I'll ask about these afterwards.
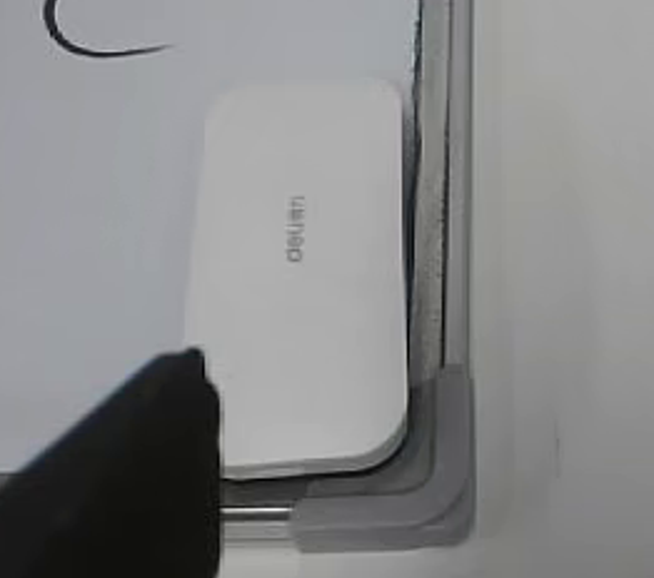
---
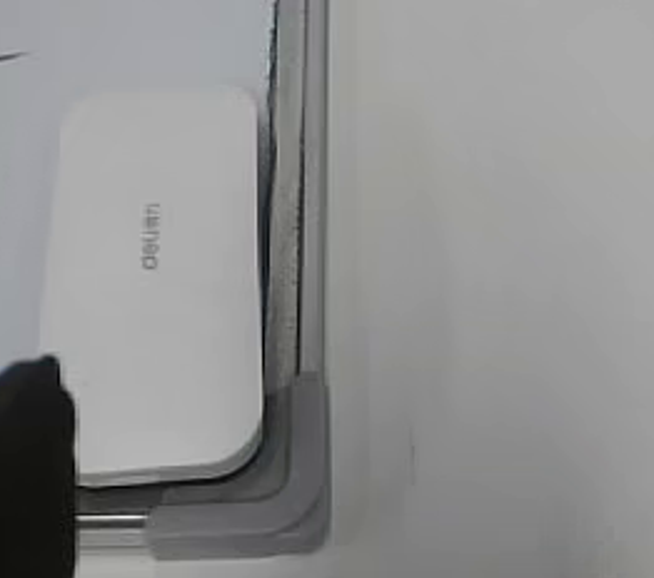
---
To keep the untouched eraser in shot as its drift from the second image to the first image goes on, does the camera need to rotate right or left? Right
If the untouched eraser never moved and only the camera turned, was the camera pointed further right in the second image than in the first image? Yes
